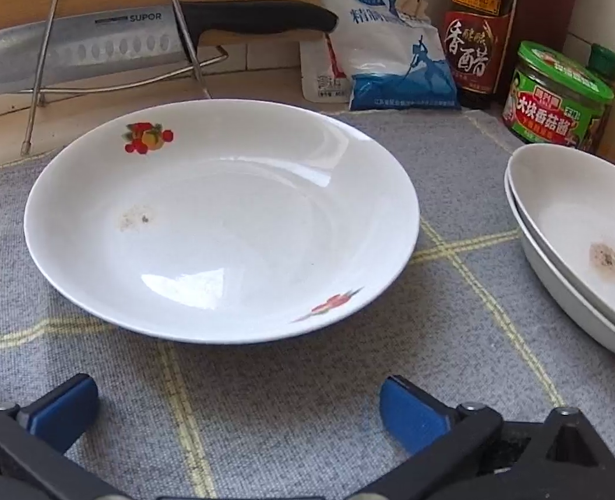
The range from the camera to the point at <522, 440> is 84 mm.
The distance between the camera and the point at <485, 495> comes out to 58 mm.
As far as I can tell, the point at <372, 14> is 335 mm from the camera.
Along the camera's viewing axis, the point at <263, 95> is 357 mm out.
